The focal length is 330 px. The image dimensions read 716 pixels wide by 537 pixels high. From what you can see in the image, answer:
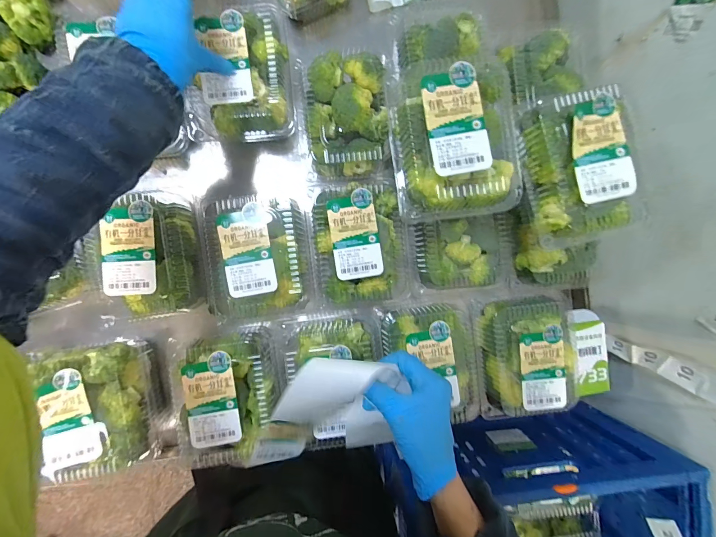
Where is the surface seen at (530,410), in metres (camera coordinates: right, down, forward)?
(0.233, 0.191, 0.446)

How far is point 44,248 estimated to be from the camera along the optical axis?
0.232m

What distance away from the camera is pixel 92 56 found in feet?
0.879

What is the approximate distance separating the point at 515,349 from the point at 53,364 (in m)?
0.585

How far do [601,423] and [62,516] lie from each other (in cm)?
192.2

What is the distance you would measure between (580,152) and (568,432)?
46.6cm

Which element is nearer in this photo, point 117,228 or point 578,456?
point 117,228

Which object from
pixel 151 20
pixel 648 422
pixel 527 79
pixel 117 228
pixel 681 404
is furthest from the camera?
pixel 648 422

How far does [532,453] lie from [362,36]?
0.715 m

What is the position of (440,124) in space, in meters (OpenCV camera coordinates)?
(0.085, -0.149, 0.340)

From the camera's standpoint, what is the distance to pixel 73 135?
24.3 cm

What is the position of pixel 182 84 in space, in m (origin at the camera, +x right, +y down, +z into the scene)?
(-0.179, -0.188, 0.336)

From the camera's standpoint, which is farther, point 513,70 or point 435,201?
point 513,70

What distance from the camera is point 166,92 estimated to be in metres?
0.290

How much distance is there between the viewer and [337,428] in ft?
1.366

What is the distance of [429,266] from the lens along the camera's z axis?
450 millimetres

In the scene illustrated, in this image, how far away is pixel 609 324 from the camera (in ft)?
1.971

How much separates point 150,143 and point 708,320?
70.1cm

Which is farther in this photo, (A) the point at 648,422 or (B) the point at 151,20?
(A) the point at 648,422

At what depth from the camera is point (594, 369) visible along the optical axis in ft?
1.635

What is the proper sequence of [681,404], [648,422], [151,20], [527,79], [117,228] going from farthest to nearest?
1. [648,422]
2. [681,404]
3. [527,79]
4. [117,228]
5. [151,20]

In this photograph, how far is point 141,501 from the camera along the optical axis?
135.8 centimetres

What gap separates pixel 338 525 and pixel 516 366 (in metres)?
0.298
